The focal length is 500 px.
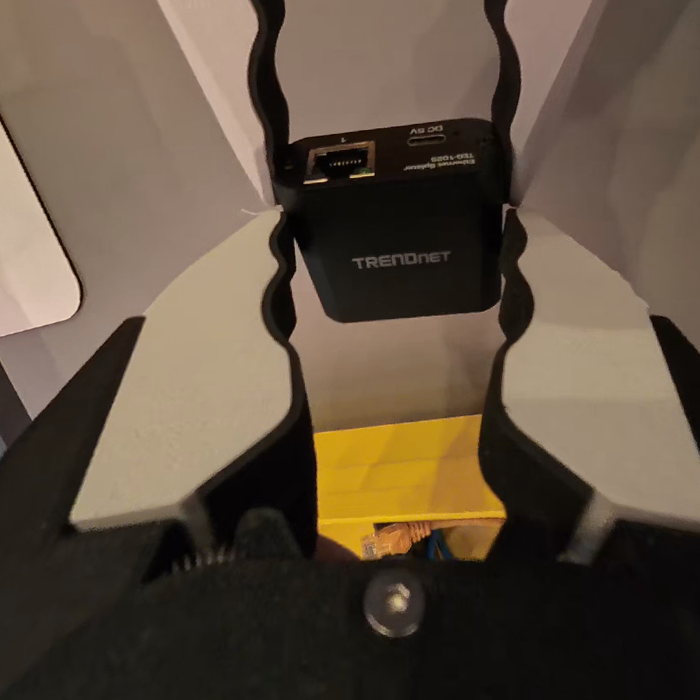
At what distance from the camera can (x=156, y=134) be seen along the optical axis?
33.0cm

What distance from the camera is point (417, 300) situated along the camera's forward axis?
0.137 metres

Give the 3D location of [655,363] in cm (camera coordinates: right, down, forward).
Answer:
(4.9, 0.1, 7.7)

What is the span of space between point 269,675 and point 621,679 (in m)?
0.031

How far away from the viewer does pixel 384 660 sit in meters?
0.052

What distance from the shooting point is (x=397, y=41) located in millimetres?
255

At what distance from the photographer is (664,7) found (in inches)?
8.15

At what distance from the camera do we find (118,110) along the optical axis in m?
0.331

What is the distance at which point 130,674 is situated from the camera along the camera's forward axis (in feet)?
0.174

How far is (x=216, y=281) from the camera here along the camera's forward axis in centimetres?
10.0

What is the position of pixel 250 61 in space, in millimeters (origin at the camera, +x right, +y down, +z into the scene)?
(-20, -59, 94)

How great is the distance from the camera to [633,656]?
4.9 cm

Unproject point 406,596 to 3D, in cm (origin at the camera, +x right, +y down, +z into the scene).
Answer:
(0.6, 2.4, 5.6)
